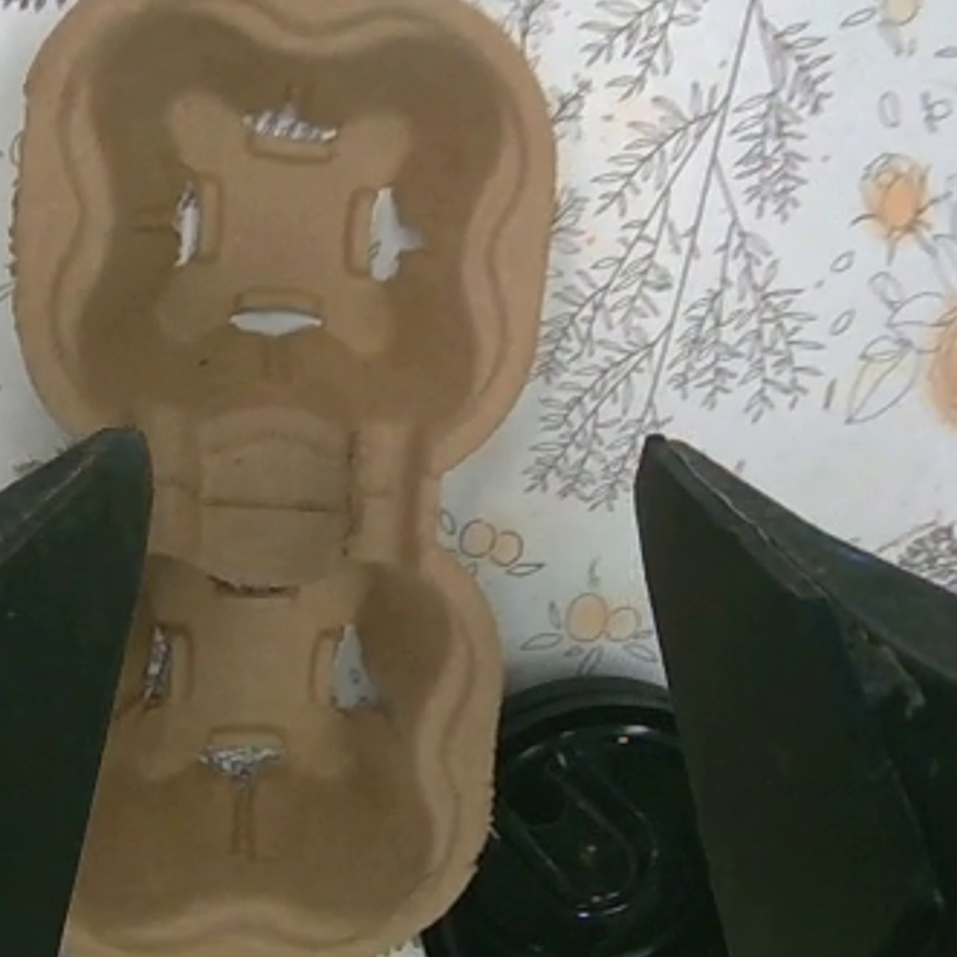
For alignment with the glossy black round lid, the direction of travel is right.
